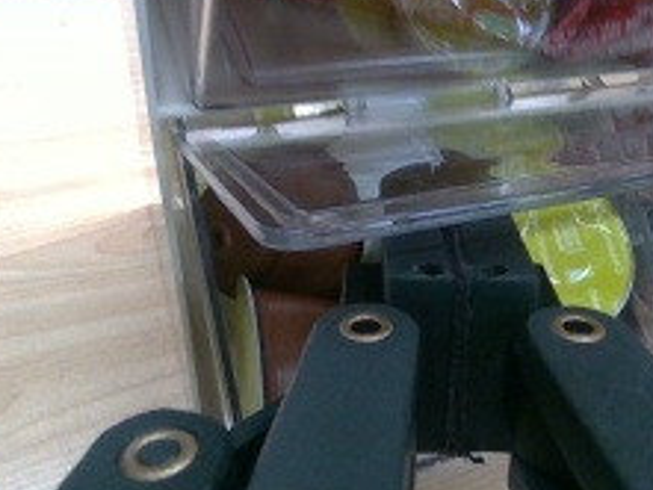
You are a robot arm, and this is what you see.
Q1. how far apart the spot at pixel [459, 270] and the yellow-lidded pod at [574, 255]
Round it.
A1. 10 cm or so.

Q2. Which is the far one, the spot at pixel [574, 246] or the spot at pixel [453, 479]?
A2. The spot at pixel [453, 479], it's more distant.

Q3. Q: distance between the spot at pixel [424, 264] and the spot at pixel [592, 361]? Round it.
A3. Somewhere around 3 cm.

